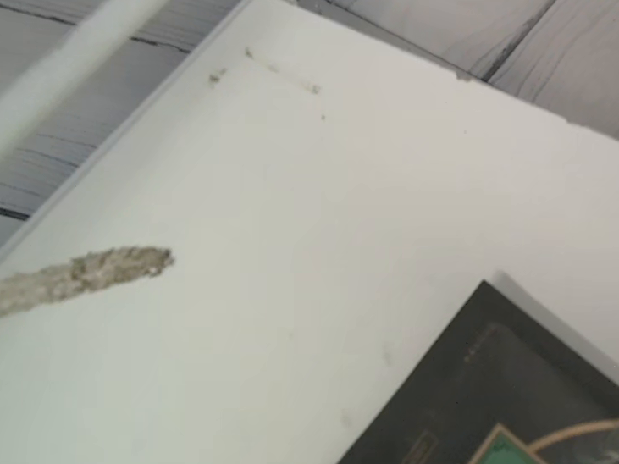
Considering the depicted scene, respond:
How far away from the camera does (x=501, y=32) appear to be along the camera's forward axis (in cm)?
37.6

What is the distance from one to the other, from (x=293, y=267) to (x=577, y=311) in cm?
6.4

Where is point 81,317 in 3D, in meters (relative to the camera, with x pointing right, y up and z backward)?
(-0.047, -0.018, -0.151)

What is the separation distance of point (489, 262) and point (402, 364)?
0.091ft

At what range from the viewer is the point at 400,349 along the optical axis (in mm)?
119

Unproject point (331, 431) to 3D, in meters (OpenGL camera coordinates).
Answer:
(0.005, -0.037, -0.116)

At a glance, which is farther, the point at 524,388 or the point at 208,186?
the point at 208,186

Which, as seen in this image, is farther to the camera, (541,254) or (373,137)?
(373,137)

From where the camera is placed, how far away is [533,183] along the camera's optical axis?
125mm

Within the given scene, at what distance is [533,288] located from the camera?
11.3 centimetres

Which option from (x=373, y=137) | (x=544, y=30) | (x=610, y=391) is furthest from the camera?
(x=544, y=30)

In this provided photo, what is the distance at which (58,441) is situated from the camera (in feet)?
0.45

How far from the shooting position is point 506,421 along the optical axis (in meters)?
0.10

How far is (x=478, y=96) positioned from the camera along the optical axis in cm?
14.2

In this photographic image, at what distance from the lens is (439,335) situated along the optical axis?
0.12m

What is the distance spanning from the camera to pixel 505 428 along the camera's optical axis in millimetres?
99

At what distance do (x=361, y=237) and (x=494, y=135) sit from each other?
40 mm

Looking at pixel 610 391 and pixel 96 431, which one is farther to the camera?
pixel 96 431

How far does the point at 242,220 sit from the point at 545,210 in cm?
7.2

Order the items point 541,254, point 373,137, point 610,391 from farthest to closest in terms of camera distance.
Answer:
point 373,137 → point 541,254 → point 610,391

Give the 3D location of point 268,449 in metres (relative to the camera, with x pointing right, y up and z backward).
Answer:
(-0.007, -0.040, -0.120)

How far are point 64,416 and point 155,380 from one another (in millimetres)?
19

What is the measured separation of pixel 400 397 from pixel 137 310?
6.5 centimetres
